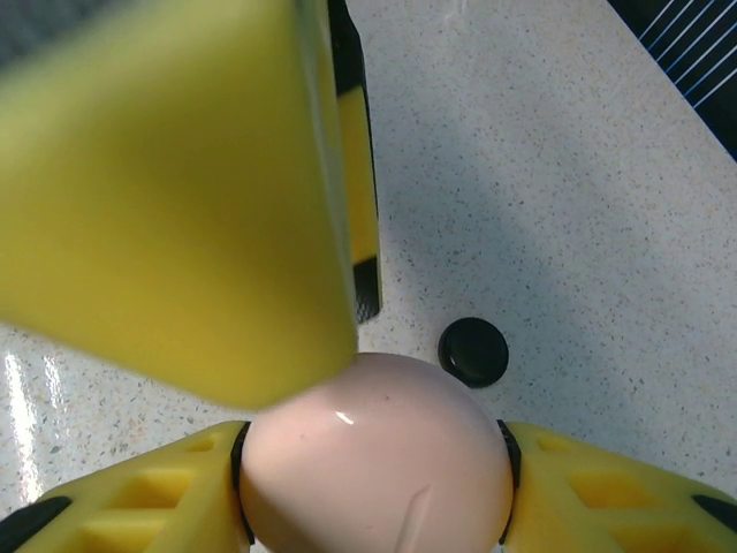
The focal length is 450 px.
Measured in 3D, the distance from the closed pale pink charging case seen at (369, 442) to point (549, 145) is 0.422 metres.
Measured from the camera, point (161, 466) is 0.072 metres away.
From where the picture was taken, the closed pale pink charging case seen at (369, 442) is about 0.071 metres away.
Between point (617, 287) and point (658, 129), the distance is 0.209 metres.
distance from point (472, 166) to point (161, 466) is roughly 0.371 metres
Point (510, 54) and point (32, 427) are 0.515 metres apart.
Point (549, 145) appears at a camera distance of 0.425 metres.
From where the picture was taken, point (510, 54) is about 0.469 metres away.
